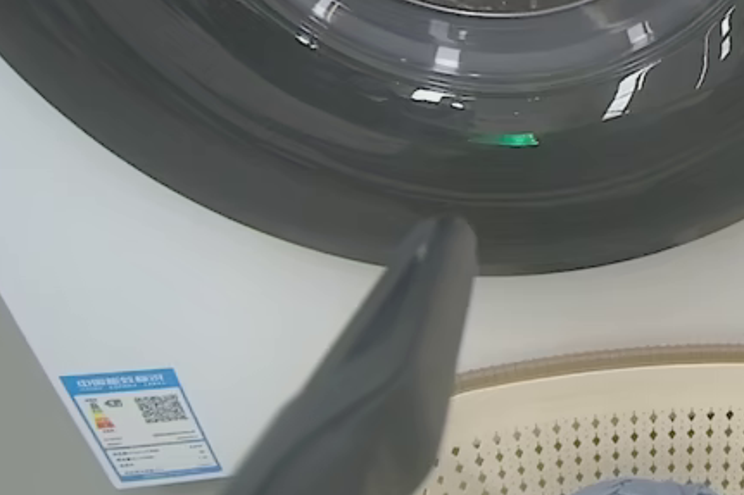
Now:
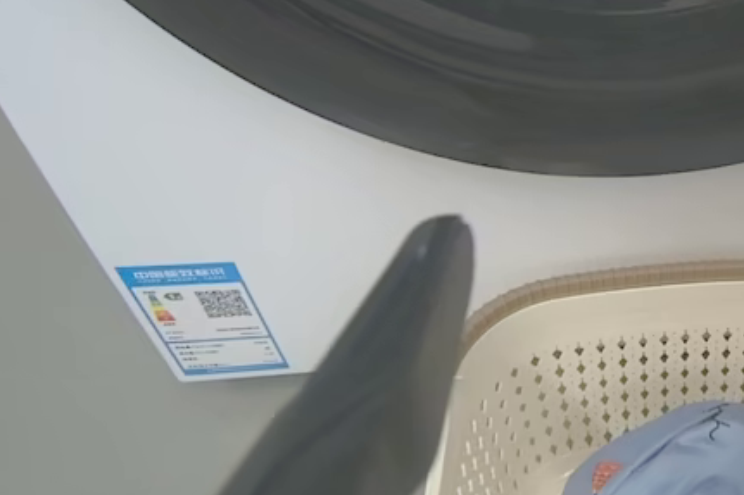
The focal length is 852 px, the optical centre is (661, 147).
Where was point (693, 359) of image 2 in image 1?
[602, 444]
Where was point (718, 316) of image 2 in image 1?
[620, 401]
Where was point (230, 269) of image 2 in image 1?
[169, 375]
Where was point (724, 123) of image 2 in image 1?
[613, 221]
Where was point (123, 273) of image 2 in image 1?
[67, 381]
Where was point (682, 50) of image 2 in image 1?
[574, 160]
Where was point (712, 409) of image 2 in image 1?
[615, 486]
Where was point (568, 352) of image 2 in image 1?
[487, 442]
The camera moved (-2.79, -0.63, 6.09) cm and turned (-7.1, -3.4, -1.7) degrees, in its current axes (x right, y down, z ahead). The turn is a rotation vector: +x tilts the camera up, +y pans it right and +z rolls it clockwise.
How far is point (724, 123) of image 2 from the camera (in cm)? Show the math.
Same point in image 1: (613, 221)
Lens distortion: small
With the camera's turn undone = (613, 221) rotated by (7.1, 3.4, 1.7) degrees = (663, 114)
Parallax in x = 663 − 724 = -61 px
Pixels from centre = 663 − 661 = 2 px
Depth = (focal length × move right − pixels from centre × move ahead) ÷ parallax = (852 × (-2.79) − 2 × 6.09) ÷ (-61) = (-2377.08 − 12.18) ÷ (-61) = -2389.26 ÷ (-61) = 39.2 cm
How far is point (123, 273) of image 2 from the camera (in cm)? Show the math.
Same point in image 1: (67, 381)
Lens distortion: too large to triangulate
Depth by eye ≈ 47.4 cm
